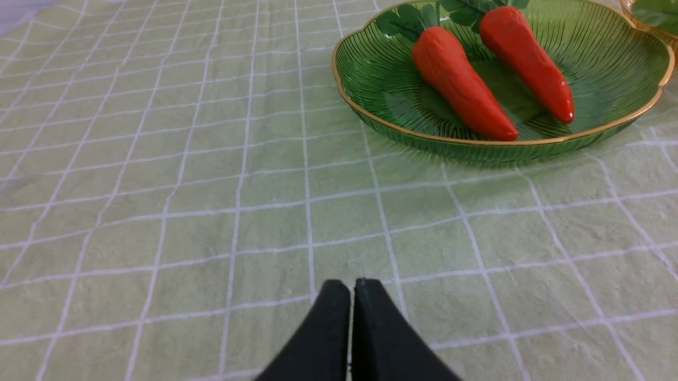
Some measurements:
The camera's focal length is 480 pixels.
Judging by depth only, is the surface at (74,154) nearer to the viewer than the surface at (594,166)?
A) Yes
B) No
B)
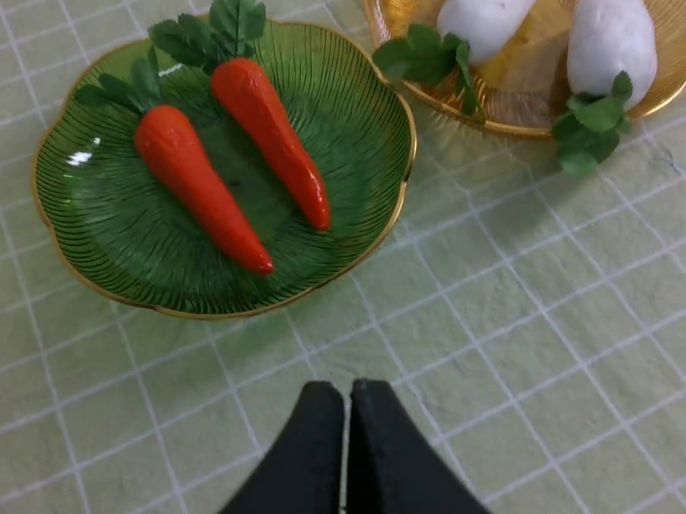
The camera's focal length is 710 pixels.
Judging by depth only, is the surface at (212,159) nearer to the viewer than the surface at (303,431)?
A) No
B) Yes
A)
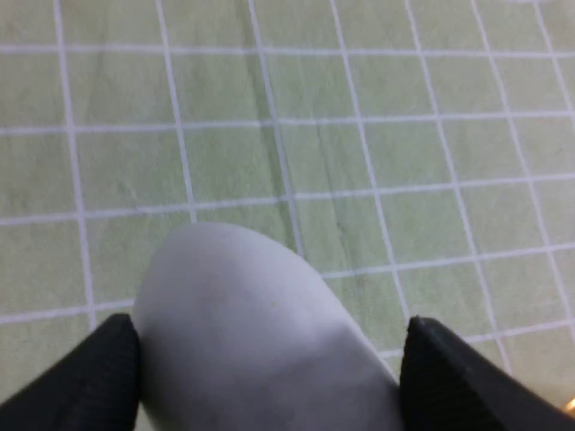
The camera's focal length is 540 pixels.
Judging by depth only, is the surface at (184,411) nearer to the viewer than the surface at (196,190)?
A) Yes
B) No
A)
